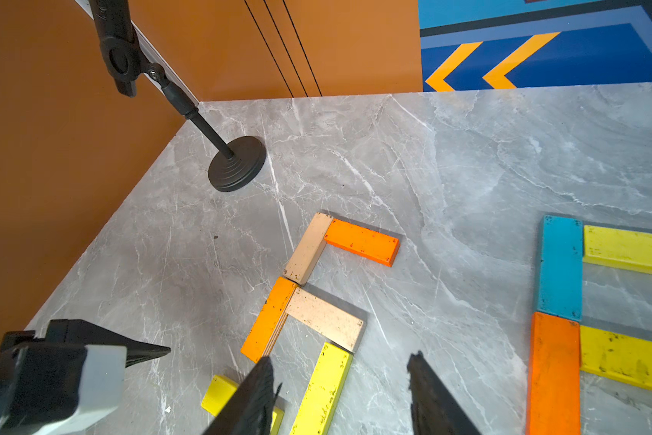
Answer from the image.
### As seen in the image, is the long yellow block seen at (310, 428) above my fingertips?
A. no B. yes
A. no

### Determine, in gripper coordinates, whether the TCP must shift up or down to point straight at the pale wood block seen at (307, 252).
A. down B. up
A. down

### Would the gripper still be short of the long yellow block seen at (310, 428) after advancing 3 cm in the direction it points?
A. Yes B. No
A. Yes

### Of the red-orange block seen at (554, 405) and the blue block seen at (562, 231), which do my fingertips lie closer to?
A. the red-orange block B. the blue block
A. the red-orange block

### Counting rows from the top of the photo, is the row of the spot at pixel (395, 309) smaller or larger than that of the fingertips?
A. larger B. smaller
B. smaller

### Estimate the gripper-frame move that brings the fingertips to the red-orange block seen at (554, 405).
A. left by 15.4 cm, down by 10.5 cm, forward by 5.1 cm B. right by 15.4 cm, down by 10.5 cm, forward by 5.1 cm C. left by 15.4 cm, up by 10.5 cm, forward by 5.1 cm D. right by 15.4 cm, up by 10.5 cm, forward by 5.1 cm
B. right by 15.4 cm, down by 10.5 cm, forward by 5.1 cm

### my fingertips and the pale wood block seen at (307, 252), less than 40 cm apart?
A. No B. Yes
B. Yes

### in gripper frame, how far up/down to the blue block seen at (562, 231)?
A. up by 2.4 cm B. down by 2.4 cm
B. down by 2.4 cm

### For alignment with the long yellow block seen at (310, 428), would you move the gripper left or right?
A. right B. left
B. left

